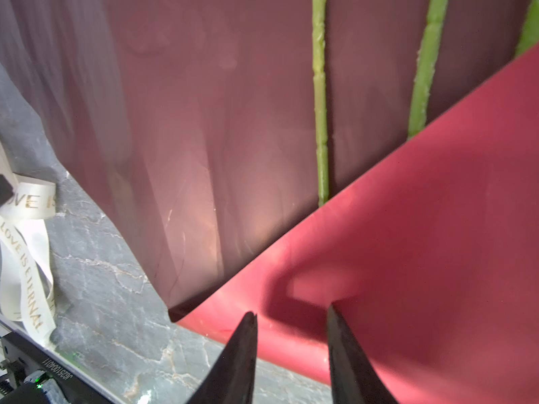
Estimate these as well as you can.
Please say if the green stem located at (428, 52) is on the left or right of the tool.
Right, as far as I can tell.
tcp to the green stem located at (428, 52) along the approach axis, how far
The green stem located at (428, 52): 1.2 inches.
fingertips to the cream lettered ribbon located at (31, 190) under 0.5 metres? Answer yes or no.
Yes
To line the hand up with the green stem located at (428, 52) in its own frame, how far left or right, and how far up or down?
It's 1.9 inches right and 3.7 inches up.
